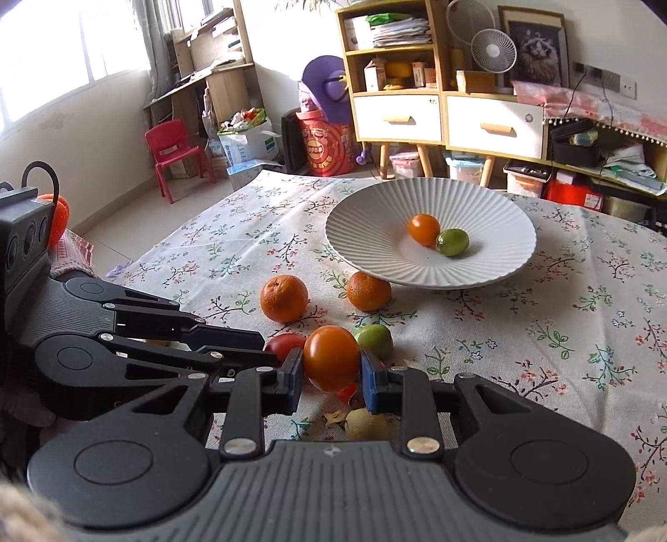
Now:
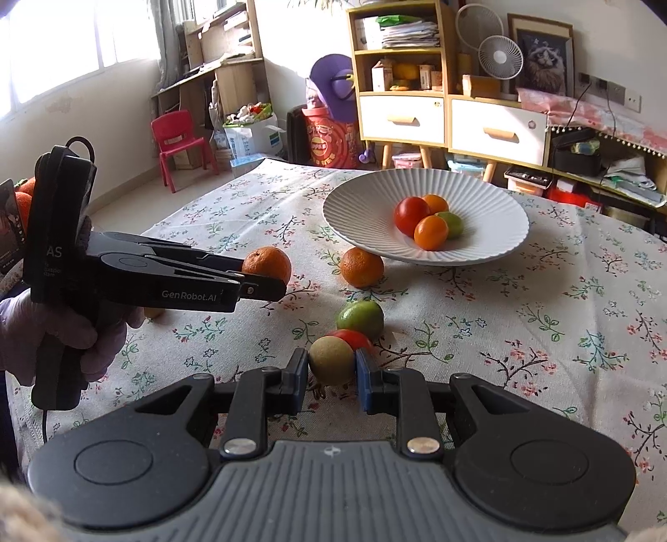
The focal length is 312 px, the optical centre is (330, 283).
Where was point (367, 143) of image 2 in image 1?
[363, 144]
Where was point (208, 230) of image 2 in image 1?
[209, 251]
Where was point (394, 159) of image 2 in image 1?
[392, 158]
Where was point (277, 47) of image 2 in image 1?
[267, 51]
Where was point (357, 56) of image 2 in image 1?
[348, 57]
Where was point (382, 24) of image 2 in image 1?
[372, 23]
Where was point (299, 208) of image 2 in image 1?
[300, 224]
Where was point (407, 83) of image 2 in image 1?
[401, 82]
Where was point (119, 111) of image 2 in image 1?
[112, 123]
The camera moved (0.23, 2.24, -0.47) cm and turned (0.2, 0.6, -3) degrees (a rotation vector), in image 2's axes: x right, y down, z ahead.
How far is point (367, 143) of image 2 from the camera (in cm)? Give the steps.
Match in image 1: (363, 144)
Lens distortion: too large to triangulate
Estimated depth ≈ 125.5 cm
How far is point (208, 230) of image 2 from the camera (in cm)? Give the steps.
Match in image 1: (209, 251)
Lens distortion: too large to triangulate
Estimated depth ≈ 39.6 cm
